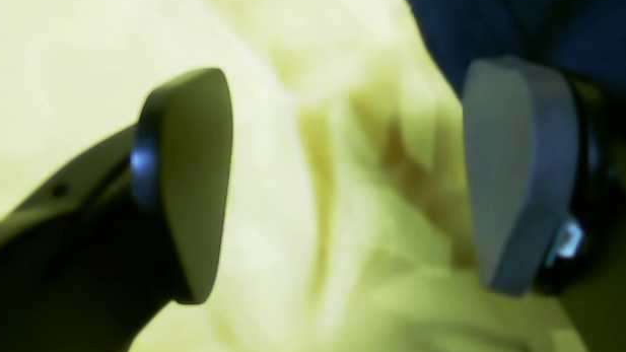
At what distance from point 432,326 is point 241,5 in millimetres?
117

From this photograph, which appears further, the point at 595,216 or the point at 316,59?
the point at 316,59

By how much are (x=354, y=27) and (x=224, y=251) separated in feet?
0.270

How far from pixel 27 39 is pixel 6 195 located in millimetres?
52

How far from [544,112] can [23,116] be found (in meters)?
0.155

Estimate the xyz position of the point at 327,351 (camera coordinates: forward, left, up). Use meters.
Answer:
(0.190, -0.005, -0.059)

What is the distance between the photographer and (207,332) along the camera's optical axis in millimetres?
194

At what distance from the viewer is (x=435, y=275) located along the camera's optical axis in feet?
0.571

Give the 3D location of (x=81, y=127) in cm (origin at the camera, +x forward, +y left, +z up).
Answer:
(17.4, 7.0, 1.5)

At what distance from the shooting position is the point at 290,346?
7.53 inches

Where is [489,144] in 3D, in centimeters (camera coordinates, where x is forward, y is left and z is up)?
(10.0, -3.3, 0.6)

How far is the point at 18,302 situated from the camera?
0.230ft

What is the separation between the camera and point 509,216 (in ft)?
0.283

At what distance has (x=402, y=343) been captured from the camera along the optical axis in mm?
185

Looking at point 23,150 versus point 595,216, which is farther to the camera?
point 23,150

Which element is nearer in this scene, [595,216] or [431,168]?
[595,216]

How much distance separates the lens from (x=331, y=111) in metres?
0.161

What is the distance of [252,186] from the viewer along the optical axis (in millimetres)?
173

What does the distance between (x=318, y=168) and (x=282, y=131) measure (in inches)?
0.61

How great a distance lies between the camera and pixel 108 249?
86mm

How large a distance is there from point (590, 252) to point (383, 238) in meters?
0.093
